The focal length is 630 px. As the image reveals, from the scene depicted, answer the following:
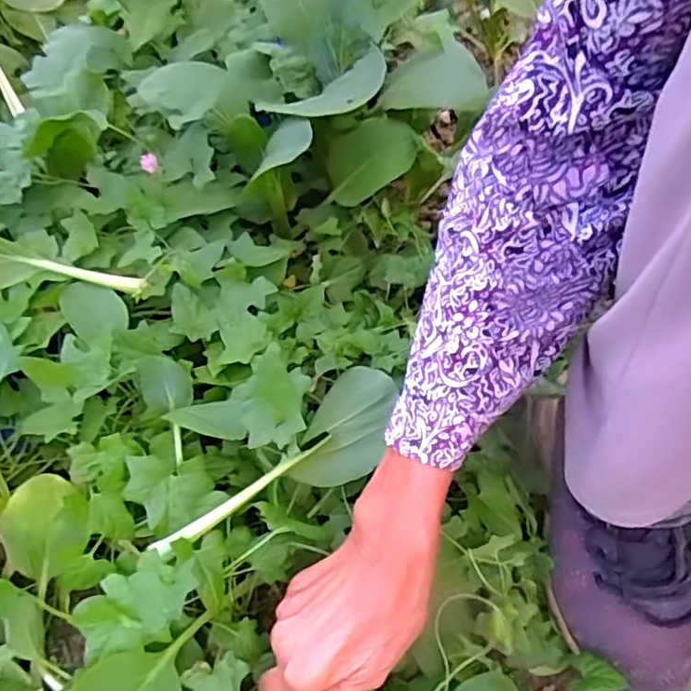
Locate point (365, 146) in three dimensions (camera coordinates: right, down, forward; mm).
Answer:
(14, -138, 463)

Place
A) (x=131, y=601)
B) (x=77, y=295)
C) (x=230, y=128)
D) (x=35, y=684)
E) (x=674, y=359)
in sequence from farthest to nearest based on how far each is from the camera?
(x=230, y=128), (x=77, y=295), (x=35, y=684), (x=131, y=601), (x=674, y=359)

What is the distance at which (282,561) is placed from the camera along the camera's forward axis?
1.221 ft

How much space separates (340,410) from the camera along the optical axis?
0.41m

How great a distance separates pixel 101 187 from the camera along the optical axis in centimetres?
43.4

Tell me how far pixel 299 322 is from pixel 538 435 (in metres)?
0.20

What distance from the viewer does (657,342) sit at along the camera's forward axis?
0.804ft

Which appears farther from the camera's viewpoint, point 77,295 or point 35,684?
point 77,295

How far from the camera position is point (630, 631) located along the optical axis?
0.38 m

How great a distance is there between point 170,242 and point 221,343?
84mm

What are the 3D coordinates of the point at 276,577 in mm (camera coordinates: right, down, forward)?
(-41, 139, 362)

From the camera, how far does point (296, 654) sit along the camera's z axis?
301 mm

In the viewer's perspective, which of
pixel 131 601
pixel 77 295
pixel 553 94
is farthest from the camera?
pixel 77 295

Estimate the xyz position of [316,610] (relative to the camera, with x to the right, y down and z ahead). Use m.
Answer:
(-0.015, 0.136, 0.310)

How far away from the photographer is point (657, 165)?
0.774 feet

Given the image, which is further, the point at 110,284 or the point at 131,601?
the point at 110,284

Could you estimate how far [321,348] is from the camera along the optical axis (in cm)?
43.5

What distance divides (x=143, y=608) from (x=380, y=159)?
324 millimetres

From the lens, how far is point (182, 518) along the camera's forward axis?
35.9cm

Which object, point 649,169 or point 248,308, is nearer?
point 649,169

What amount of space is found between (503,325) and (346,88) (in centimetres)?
20.3

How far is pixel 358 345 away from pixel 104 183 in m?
0.20

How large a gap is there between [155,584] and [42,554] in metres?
0.11
